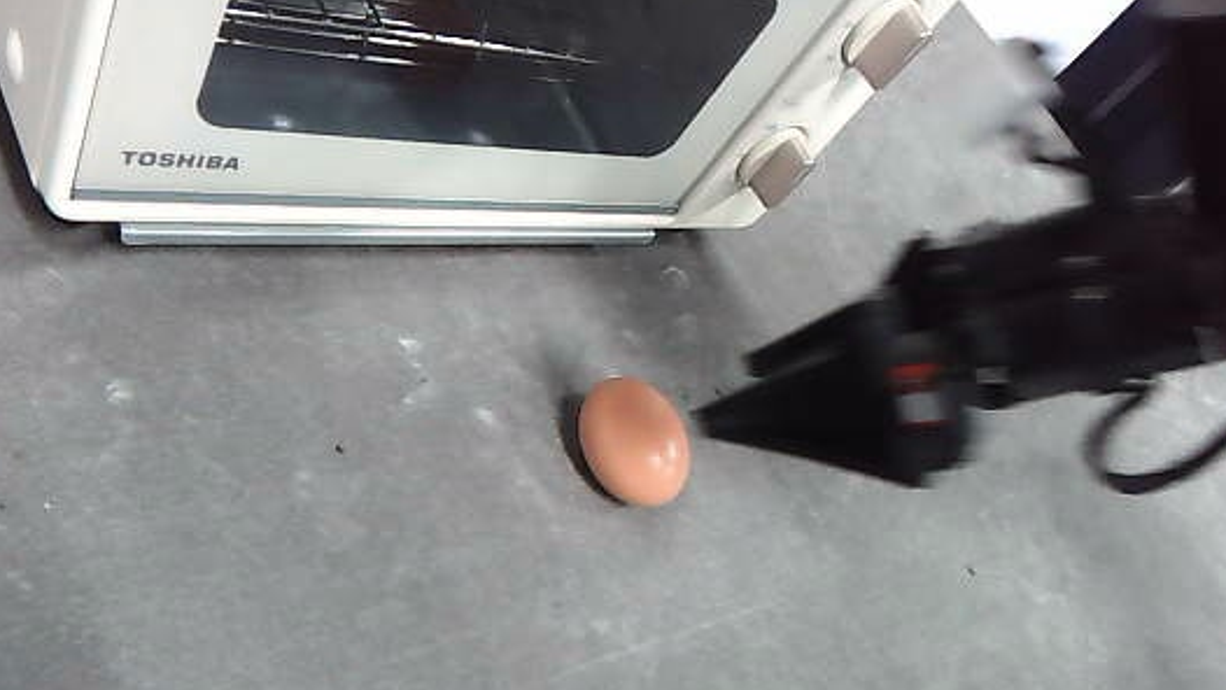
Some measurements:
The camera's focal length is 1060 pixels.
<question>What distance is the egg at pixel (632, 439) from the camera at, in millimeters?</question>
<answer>450 millimeters from the camera.</answer>
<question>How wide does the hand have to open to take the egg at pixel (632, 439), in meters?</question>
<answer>About 0.05 meters.</answer>
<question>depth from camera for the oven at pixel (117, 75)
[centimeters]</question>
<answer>Somewhere near 32 centimeters.</answer>
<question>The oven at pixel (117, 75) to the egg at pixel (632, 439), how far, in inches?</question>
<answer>Roughly 9 inches.</answer>
